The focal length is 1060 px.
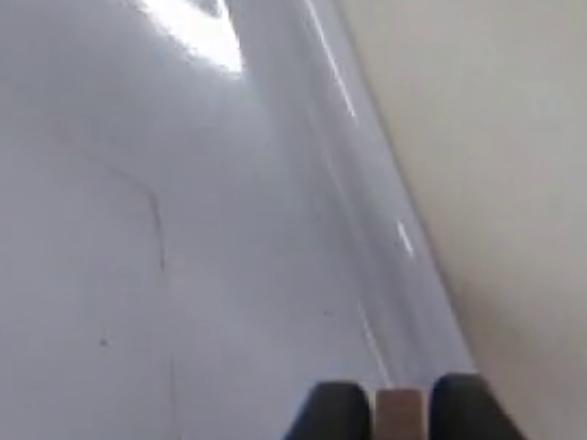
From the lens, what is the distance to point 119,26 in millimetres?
218

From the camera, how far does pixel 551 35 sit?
216 mm

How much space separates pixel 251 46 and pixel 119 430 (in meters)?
0.082

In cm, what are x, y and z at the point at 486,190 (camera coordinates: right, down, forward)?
(4.0, -0.6, 21.7)

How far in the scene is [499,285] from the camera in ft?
0.711

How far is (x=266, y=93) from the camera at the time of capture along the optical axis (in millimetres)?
217

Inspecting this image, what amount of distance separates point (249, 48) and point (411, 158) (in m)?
0.040

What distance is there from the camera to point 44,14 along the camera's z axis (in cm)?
21.9

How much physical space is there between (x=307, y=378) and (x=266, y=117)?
5.4 cm

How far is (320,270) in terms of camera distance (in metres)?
0.217

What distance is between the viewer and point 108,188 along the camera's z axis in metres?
0.218

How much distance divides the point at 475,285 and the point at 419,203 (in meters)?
0.020

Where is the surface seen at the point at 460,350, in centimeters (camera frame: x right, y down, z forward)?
(3.4, 2.6, 21.4)

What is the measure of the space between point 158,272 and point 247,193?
0.024 m

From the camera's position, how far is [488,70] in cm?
21.7

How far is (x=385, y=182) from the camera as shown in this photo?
0.213 metres

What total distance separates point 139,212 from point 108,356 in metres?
0.030

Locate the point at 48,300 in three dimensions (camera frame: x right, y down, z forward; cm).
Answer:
(-4.9, 1.6, 21.9)
